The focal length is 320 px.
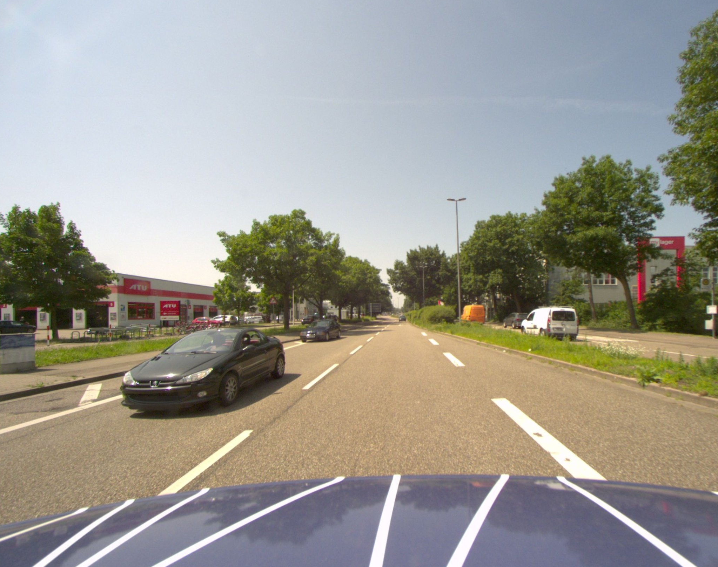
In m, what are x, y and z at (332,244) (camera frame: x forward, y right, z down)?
(30.63, -2.16, -3.52)

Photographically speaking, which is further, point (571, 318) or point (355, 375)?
point (571, 318)

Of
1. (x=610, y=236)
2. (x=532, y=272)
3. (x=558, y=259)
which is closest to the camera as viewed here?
(x=610, y=236)

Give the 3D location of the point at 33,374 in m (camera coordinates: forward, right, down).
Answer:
(10.59, -9.58, 2.77)

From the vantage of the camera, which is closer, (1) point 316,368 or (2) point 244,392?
(2) point 244,392

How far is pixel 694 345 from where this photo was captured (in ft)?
43.7

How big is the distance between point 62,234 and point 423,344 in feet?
77.9

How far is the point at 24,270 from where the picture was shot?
2214cm

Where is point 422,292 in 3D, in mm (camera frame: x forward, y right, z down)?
(60658, 12525, 1856)

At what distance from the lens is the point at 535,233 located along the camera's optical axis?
25461mm

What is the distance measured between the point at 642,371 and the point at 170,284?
58.3 meters

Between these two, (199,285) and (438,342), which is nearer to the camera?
(438,342)

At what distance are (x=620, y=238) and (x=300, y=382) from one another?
89.2 feet

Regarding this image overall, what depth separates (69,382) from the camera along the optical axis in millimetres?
9451

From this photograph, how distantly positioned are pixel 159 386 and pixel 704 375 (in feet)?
31.0

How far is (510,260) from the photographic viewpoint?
148ft

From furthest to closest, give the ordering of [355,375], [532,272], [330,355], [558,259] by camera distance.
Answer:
[532,272]
[558,259]
[330,355]
[355,375]

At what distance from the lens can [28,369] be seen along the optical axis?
34.6 feet

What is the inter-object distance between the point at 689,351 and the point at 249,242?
2616 centimetres

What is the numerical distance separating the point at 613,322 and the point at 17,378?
4500 cm

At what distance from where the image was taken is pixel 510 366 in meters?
8.79

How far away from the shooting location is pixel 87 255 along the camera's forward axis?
23121 mm

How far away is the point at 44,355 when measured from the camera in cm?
1283
